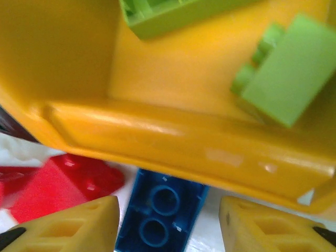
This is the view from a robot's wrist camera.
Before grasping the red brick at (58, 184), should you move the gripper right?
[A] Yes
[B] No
[B]
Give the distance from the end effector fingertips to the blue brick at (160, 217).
0.6 centimetres.
